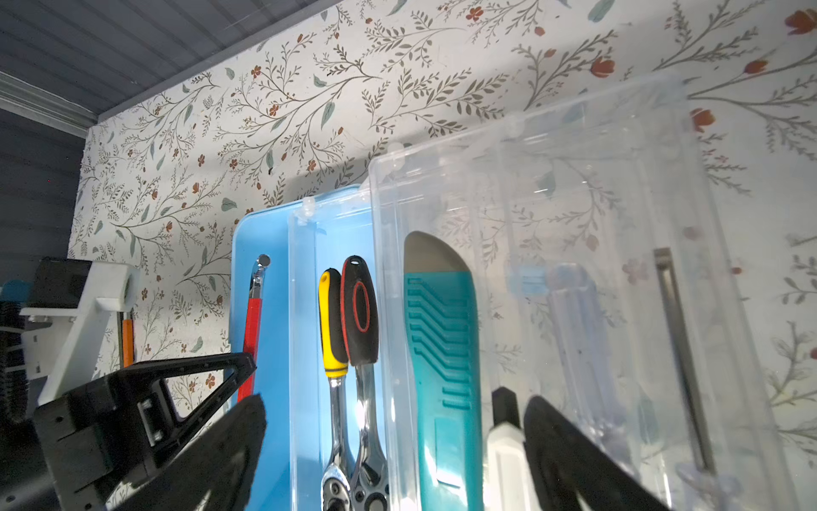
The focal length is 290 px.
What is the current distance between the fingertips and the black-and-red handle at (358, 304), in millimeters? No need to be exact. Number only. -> 93
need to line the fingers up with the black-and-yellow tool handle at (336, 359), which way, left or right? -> left
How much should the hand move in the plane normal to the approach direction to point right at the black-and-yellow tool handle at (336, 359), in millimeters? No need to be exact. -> left 36 and down 56
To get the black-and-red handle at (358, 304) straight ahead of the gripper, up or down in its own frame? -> down
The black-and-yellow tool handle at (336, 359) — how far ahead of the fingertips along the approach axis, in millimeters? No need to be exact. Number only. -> 75
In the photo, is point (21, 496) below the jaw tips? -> yes
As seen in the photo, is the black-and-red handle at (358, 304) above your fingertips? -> yes
